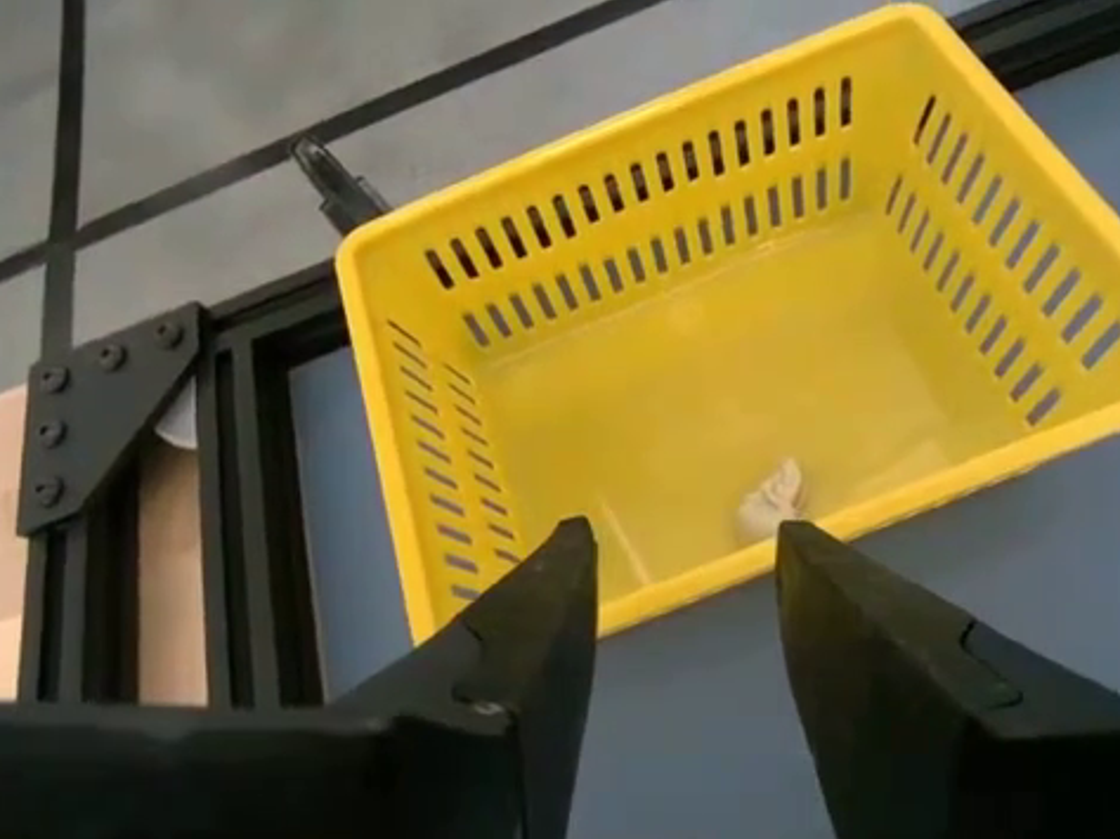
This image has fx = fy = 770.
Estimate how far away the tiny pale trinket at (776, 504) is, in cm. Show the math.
Physical size ≈ 2.1 cm
Endpoints: (742, 536), (802, 480)
Apparent size = √((802 - 742)² + (536 - 480)²) = 82 px
Distance from the camera = focal length · physical size / apparent size = 770 · 2.1 / 82 = 19.7 cm
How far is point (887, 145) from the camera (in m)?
0.202
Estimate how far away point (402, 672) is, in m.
0.064
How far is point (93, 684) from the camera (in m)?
0.201
